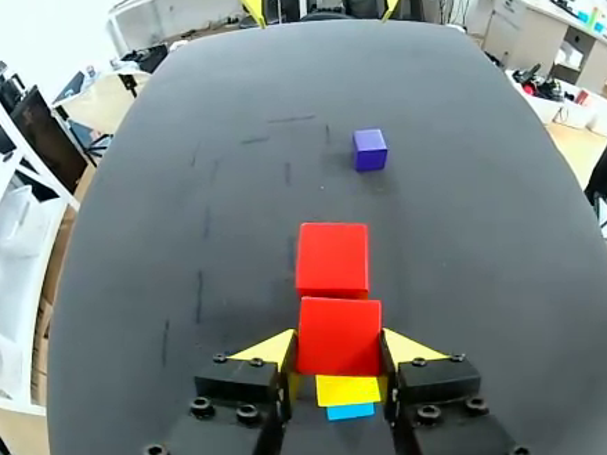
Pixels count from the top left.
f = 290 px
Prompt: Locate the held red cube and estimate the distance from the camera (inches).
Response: (340,335), 4 inches

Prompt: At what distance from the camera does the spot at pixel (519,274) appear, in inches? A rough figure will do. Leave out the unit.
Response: 9

